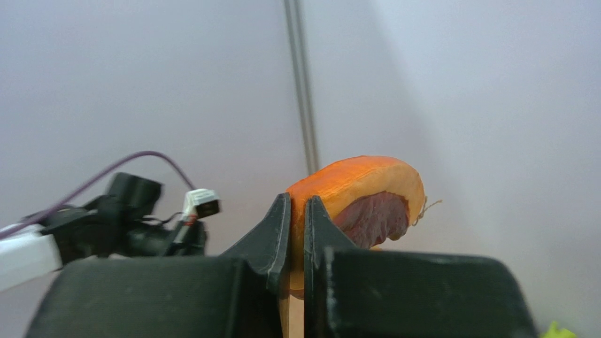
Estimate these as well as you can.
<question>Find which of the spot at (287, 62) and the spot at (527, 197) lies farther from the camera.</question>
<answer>spot at (287, 62)</answer>
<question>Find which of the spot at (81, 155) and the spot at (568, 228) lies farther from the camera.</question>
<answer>spot at (81, 155)</answer>
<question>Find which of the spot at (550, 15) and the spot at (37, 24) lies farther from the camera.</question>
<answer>spot at (37, 24)</answer>
